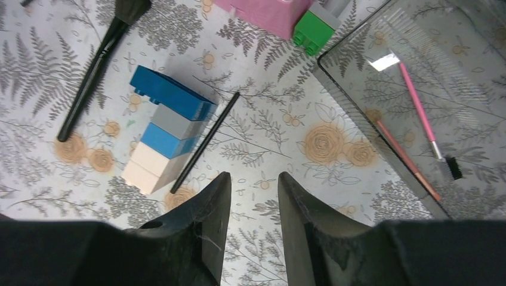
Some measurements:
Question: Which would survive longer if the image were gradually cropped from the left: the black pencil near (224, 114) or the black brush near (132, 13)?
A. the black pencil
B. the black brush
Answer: A

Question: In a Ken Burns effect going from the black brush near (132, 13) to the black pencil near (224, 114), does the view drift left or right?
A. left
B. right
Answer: B

